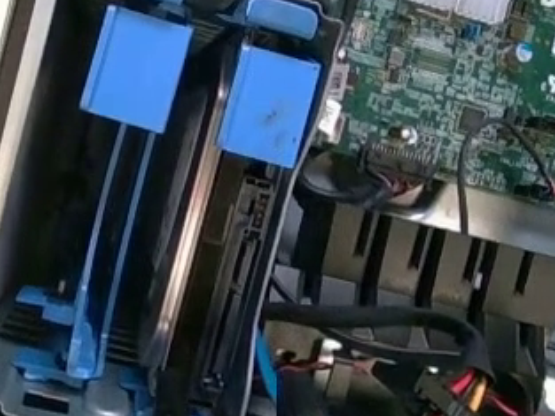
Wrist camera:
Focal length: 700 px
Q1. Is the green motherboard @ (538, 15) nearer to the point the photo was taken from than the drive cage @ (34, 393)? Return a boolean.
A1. False

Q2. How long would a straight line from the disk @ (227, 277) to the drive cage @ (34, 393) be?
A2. 6.1cm.

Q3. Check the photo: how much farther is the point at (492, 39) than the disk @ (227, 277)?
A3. 15.2cm.

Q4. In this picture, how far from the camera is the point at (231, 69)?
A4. 17.4cm.

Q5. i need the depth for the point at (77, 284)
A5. 20.0cm.

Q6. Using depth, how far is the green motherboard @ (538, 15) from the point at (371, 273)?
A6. 16.6cm.

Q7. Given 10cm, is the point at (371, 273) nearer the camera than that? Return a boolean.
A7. False

